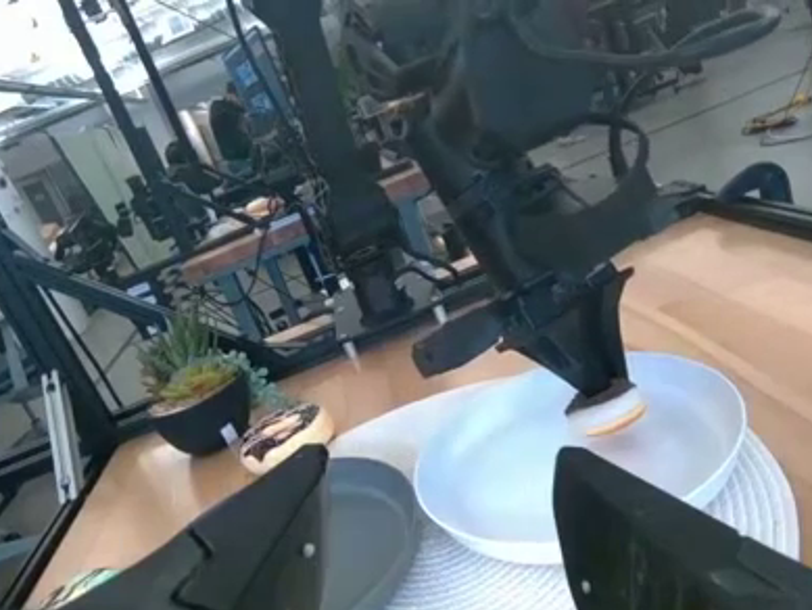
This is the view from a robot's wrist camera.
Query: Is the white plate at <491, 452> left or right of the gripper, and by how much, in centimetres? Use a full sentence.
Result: Measured left/right from the fingertips, the white plate at <491, 452> sits 6.0cm right.
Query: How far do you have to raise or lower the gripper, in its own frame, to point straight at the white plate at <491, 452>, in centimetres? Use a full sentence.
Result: For the arm to point straight at the white plate at <491, 452>, its up/down shift in the gripper's frame is 15.5cm down.
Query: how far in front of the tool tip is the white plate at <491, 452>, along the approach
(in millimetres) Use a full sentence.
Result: In the gripper's forward direction, the gap from the tips to the white plate at <491, 452> measures 313mm.
